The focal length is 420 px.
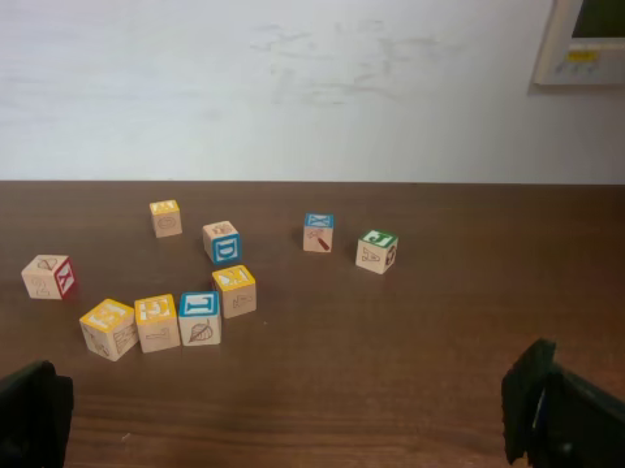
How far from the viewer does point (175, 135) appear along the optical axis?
0.579 meters

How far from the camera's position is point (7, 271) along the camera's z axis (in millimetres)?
399

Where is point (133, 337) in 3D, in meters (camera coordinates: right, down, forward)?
(-0.141, 0.082, 0.320)

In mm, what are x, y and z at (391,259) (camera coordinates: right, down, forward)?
(78, 26, 439)

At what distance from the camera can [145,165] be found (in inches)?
23.57

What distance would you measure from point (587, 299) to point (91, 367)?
43.6 centimetres

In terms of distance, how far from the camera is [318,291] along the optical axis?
0.400 metres

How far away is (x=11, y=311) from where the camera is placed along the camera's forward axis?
0.349 meters

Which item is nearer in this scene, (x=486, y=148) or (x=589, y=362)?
(x=589, y=362)

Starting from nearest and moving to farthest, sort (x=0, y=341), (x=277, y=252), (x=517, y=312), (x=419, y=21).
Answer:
(x=0, y=341)
(x=517, y=312)
(x=277, y=252)
(x=419, y=21)

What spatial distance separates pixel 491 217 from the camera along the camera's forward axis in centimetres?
55.0

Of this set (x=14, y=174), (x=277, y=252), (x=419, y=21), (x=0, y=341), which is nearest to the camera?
(x=0, y=341)

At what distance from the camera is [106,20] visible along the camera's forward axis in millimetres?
499

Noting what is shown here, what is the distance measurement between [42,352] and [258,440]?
188mm

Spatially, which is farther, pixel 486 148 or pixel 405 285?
pixel 486 148

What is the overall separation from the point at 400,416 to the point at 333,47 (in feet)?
1.435

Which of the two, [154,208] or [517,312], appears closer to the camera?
[517,312]

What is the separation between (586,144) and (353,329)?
19.22 inches

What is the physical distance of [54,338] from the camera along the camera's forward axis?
32.5cm

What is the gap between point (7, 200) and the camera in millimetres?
535

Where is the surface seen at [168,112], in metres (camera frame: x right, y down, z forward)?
(-0.198, -0.168, 0.563)

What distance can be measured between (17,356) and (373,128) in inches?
19.33

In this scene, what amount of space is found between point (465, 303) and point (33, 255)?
44.1cm
